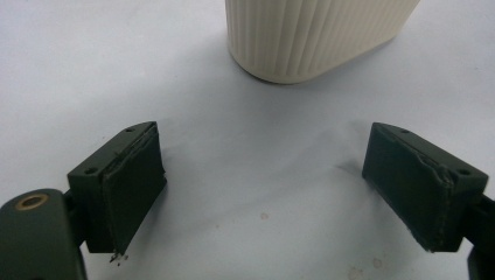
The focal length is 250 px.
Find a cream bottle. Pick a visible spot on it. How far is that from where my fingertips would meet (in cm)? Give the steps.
Where the fingertips would meet: at (270, 144), depth ~ 11.2 cm
Cream bottle: at (309, 35), depth ~ 9.6 cm
Ahead = object depth - fingertip depth = 9.6 - 11.2 = -1.6 cm
Right of the fingertips ~ 1.4 cm
Down from the fingertips ~ -4.2 cm
Distance = sqrt(ahead**2 + right**2 + down**2) = sqrt((-1.6)**2 + 1.4**2 + (-4.2)**2) = 4.7 cm
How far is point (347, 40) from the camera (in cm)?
11.0
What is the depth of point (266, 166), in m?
0.105
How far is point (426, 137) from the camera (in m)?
0.111
